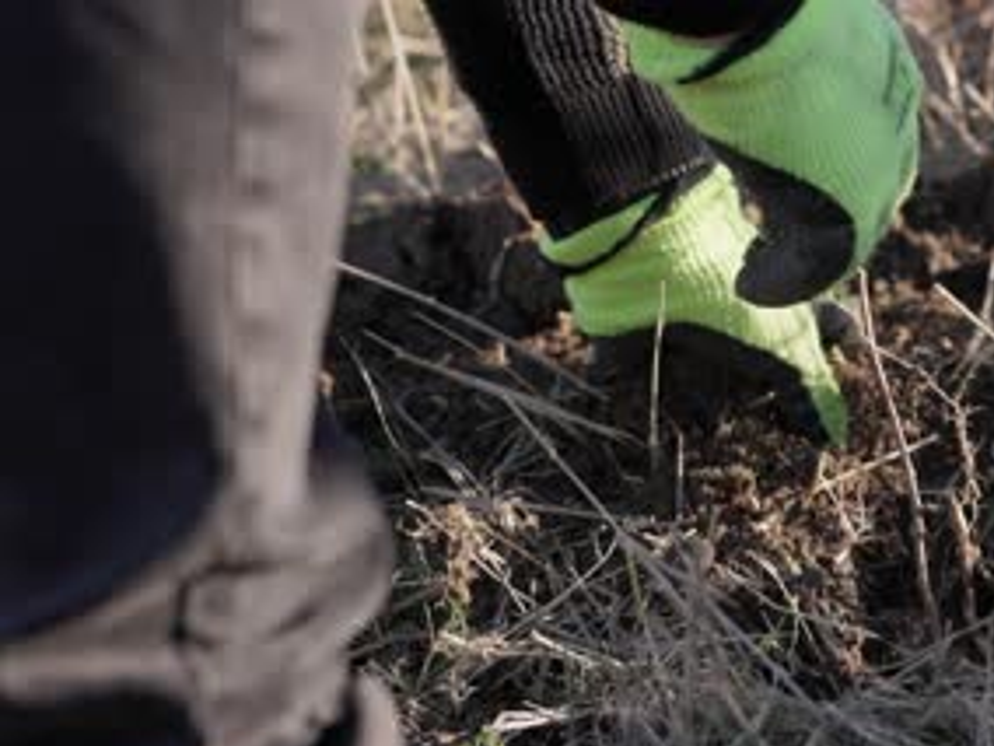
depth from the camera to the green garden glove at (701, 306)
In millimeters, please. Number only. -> 1413
